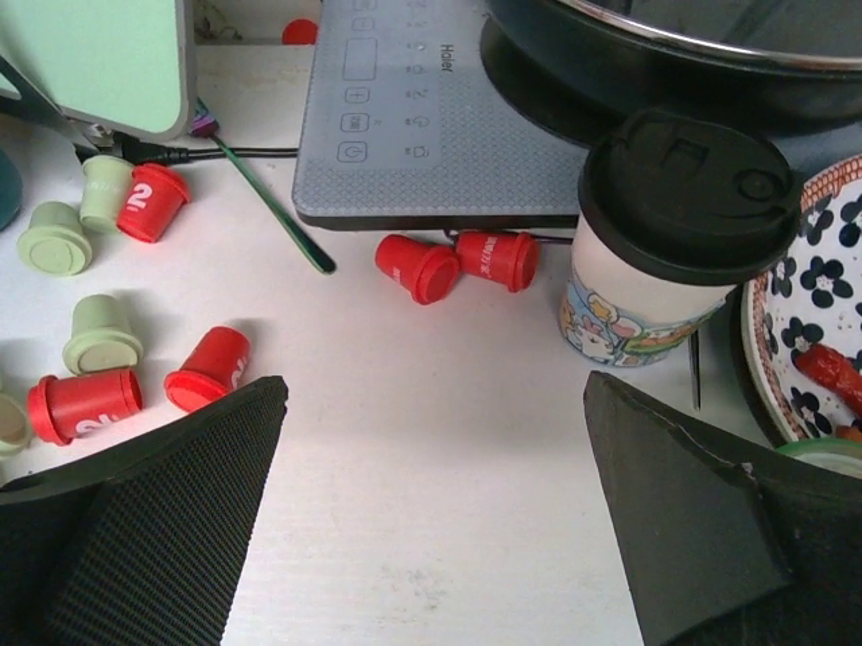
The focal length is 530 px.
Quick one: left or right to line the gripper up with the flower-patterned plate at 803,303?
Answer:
right
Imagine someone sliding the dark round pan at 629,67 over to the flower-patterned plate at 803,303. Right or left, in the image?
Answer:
right
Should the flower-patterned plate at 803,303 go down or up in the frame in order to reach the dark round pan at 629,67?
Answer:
up
